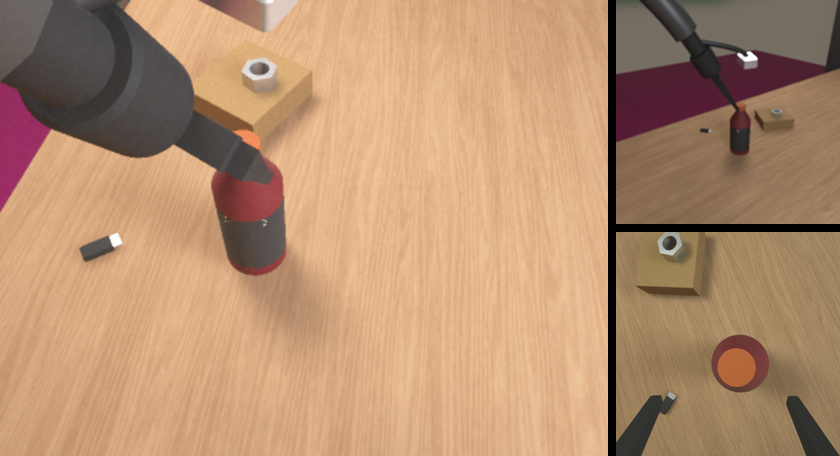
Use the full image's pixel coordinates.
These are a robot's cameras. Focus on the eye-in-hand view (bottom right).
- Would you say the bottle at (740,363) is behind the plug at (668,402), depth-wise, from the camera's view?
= No
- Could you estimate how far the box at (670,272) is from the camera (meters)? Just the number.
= 0.26
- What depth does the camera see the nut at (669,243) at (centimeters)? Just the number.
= 26
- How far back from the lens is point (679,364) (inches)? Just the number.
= 11
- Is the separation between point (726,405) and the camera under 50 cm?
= Yes
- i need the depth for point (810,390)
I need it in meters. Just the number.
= 0.26
